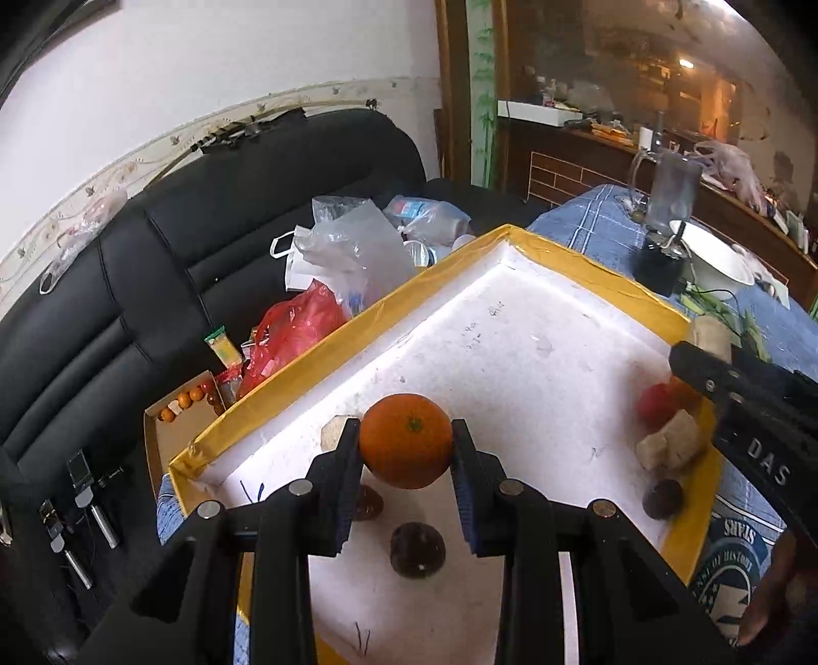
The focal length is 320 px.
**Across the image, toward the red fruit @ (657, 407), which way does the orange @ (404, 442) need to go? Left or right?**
right

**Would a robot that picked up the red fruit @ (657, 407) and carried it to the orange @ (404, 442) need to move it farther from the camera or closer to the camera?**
closer

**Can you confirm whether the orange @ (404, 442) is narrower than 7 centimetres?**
yes

